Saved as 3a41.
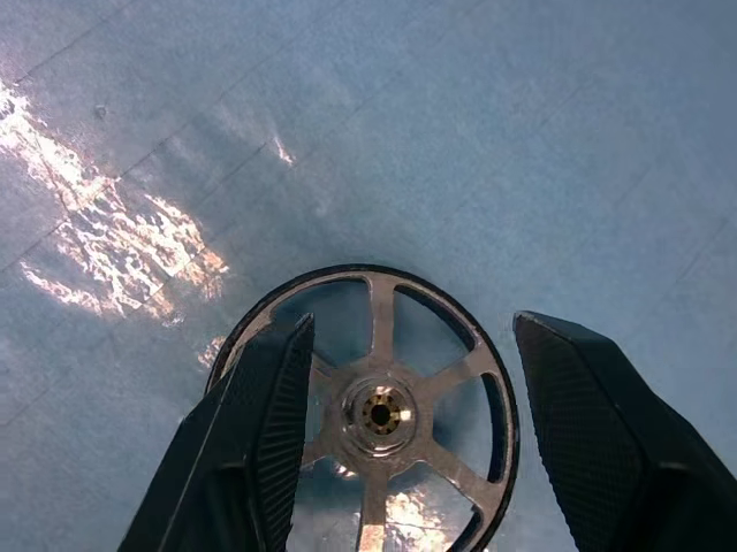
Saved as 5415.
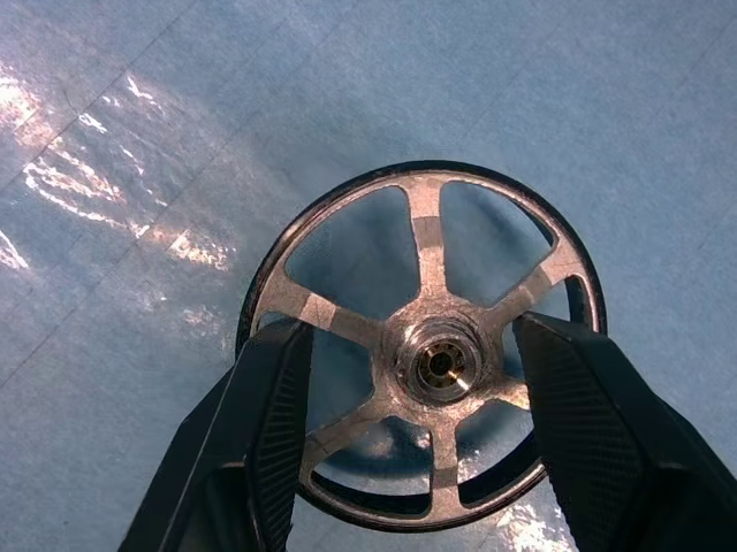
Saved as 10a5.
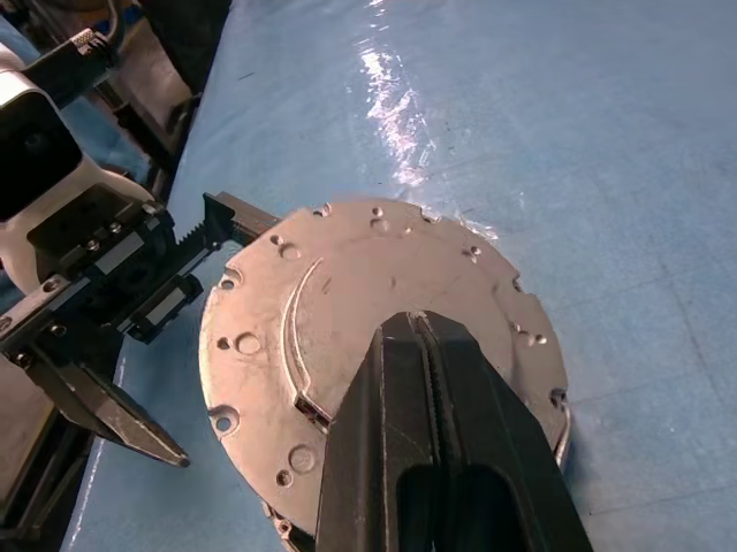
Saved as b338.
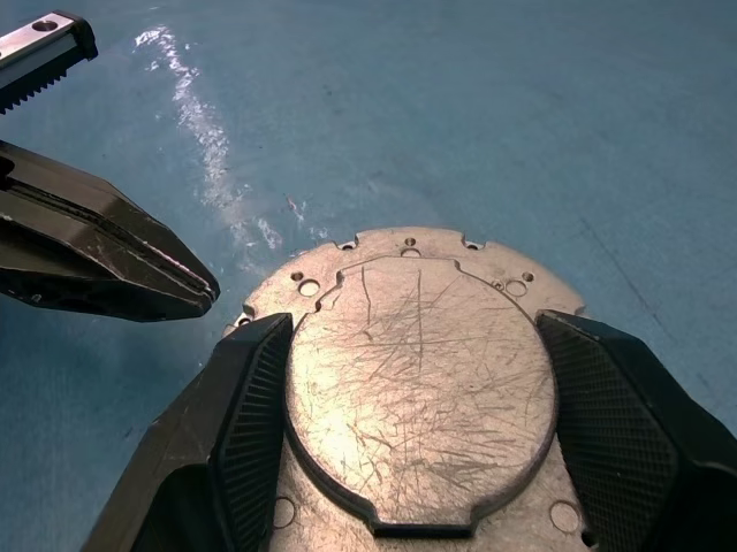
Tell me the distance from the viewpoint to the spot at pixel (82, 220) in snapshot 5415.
0.111m
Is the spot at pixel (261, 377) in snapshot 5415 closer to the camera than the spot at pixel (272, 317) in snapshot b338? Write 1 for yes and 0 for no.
1
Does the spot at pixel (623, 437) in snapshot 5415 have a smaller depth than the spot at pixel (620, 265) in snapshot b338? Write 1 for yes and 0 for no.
1
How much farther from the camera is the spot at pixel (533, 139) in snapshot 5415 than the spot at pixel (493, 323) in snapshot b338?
0.034m
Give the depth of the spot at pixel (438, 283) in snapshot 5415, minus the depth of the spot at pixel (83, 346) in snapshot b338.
-0.060m
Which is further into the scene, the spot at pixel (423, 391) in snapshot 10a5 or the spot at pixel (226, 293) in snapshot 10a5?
the spot at pixel (226, 293) in snapshot 10a5
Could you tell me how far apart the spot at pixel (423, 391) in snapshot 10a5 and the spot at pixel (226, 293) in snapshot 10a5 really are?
0.060m
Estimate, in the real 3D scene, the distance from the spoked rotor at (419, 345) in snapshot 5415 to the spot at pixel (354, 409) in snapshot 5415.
0.020m
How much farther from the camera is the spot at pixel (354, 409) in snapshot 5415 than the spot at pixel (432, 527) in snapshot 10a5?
0.035m
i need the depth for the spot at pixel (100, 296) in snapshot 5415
0.113m
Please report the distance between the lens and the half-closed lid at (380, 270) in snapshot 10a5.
0.116m
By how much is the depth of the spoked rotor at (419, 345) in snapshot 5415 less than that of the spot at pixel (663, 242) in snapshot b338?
0.076m
